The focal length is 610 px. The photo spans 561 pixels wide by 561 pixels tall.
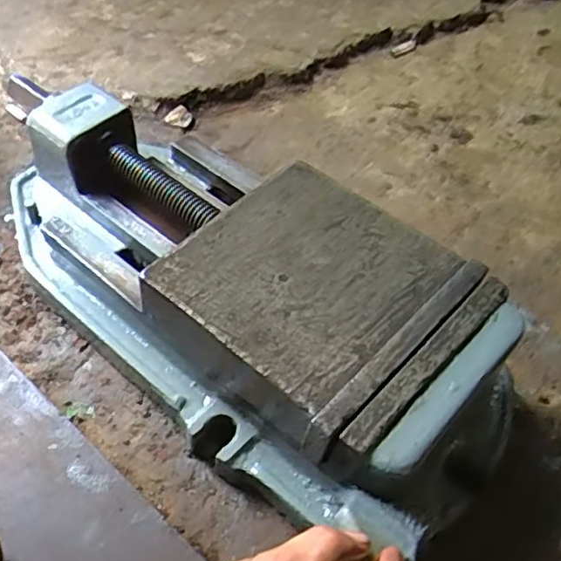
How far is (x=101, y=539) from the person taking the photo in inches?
15.62

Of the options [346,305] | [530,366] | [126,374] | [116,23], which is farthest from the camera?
[116,23]

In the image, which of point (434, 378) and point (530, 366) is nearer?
point (434, 378)

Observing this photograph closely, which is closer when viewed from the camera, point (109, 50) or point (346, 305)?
point (346, 305)

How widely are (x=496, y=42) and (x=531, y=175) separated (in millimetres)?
280

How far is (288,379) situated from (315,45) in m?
0.577

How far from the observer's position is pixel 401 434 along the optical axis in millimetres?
367

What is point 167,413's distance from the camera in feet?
1.571

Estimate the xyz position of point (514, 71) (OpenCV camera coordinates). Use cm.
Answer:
(29.9, -26.7, 87.0)

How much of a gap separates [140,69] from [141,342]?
0.421m

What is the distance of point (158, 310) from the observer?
42.7cm

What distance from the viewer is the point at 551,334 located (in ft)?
1.926

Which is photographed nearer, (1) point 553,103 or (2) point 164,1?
(1) point 553,103

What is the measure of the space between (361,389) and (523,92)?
1.986 ft

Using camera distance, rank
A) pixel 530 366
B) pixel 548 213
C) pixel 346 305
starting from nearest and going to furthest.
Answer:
pixel 346 305 < pixel 530 366 < pixel 548 213

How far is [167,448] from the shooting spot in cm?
46.2

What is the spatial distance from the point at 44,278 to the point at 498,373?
1.271 feet

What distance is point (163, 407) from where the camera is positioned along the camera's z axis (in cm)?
48.0

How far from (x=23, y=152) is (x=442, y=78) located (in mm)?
530

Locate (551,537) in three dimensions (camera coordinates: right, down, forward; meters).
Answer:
(0.199, 0.191, 0.459)

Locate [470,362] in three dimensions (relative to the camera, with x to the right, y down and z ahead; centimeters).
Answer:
(12.1, 5.4, 40.6)

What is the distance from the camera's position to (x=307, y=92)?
0.794 m

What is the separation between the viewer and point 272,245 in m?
0.452
